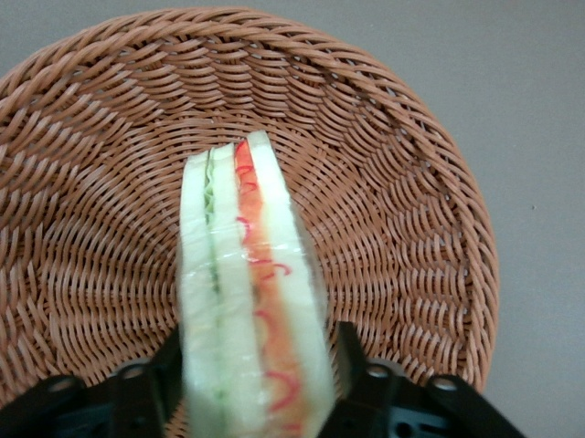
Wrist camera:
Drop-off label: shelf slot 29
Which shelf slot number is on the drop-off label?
The drop-off label gives shelf slot 29.
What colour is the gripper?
Black
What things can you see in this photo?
A wrapped sandwich, a round wicker basket, a grey surface and two gripper fingers are in view.
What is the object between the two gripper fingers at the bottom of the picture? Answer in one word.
Sandwich
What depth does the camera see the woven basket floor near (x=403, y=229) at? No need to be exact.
8 in
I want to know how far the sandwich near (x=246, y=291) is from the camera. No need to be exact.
5 in
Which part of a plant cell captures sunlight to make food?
The chloroplast
